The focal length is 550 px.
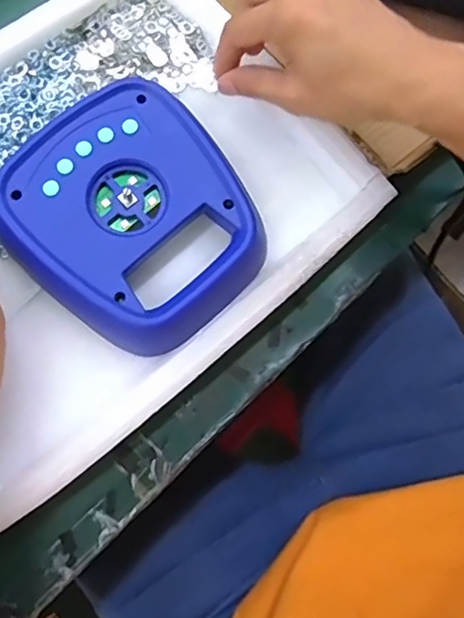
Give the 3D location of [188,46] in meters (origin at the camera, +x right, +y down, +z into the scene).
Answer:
(-0.035, -0.214, 0.422)

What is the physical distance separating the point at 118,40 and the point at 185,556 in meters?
0.45

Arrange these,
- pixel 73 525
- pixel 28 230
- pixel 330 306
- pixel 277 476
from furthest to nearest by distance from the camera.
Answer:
pixel 277 476 > pixel 330 306 > pixel 73 525 > pixel 28 230

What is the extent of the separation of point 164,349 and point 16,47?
266 millimetres

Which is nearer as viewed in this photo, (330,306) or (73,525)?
(73,525)

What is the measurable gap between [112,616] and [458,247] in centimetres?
83.5

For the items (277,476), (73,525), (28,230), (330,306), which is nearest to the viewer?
(28,230)

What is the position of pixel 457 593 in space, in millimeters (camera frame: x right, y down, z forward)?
(145, 183, 430)

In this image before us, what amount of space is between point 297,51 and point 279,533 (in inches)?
16.45

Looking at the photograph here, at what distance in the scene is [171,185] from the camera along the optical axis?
1.224 feet

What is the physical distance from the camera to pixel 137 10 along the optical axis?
0.42 m

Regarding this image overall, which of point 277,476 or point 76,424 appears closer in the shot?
point 76,424

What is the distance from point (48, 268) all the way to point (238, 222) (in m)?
0.13

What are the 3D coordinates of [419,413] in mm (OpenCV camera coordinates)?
(175, 94, 586)

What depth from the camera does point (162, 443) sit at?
1.315 ft

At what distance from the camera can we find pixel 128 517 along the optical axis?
1.276ft

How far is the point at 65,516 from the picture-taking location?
1.263 ft

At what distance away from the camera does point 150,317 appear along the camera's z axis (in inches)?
14.02

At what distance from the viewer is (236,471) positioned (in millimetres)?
616

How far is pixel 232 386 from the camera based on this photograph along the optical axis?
1.359 ft

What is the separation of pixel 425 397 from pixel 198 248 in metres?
0.31

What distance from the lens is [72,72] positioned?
1.327ft
